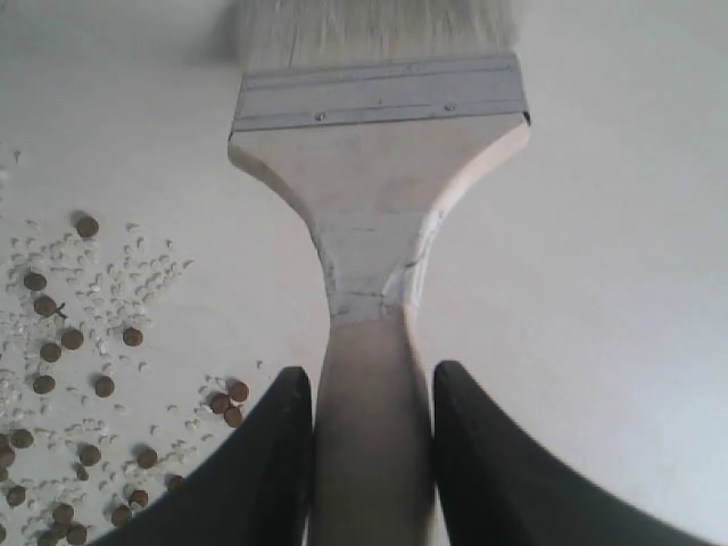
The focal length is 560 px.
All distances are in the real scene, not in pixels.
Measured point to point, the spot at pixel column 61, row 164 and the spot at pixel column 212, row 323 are eight centimetres apart.
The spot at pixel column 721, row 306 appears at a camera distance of twenty-four centimetres.
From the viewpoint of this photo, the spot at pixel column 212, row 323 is twenty-three centimetres away.
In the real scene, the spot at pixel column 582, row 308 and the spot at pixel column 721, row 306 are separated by six centimetres, point to point.
